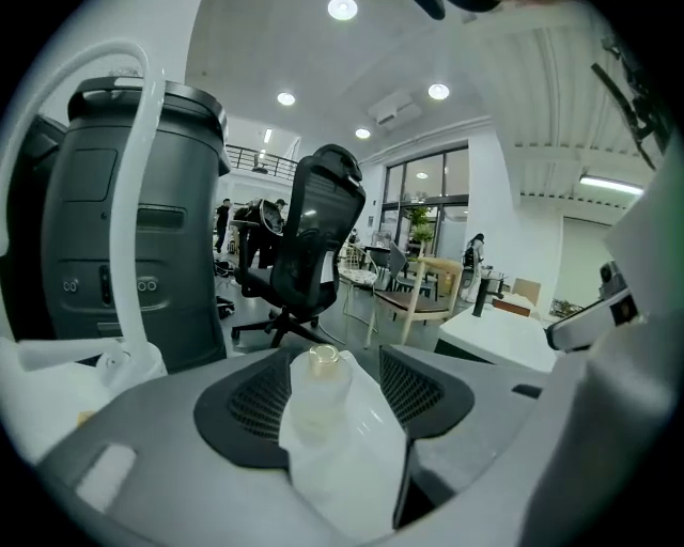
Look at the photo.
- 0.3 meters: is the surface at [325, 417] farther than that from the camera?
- No
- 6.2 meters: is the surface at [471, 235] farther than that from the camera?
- No
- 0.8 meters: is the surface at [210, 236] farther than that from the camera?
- No
